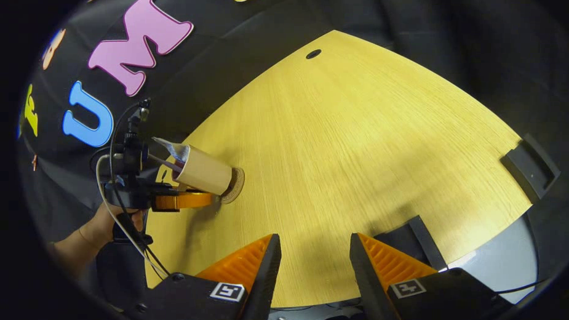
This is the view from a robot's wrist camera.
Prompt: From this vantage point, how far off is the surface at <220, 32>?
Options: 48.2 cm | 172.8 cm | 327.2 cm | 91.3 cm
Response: 48.2 cm

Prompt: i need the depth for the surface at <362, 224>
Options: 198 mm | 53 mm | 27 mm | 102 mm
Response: 198 mm

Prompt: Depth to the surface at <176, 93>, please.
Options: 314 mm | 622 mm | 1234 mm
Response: 622 mm

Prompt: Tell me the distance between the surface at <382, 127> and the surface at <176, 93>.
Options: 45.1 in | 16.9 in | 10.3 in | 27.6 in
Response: 27.6 in

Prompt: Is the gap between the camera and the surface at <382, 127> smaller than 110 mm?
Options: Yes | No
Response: No

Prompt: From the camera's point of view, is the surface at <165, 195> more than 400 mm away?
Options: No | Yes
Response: No

